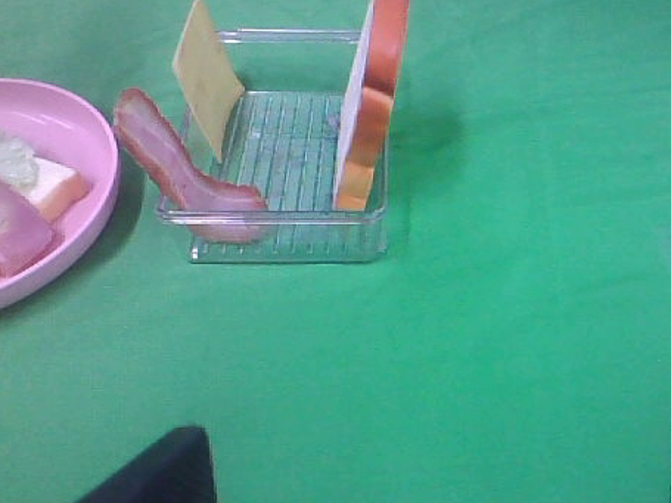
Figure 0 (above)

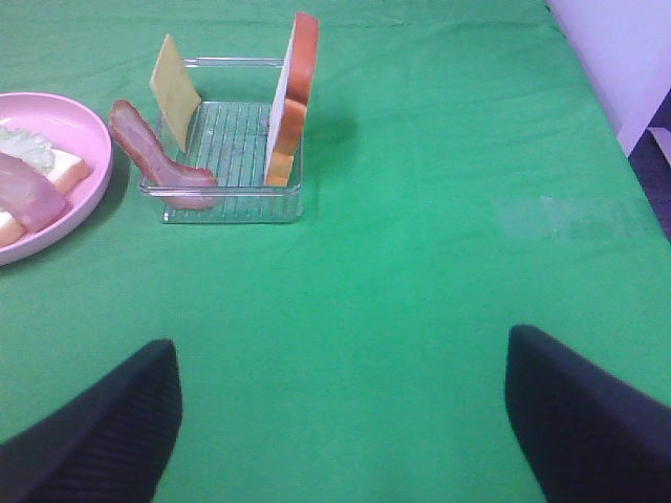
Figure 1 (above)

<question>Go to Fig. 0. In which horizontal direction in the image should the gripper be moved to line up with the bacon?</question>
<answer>Left.</answer>
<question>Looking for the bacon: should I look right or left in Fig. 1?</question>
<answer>Left.</answer>
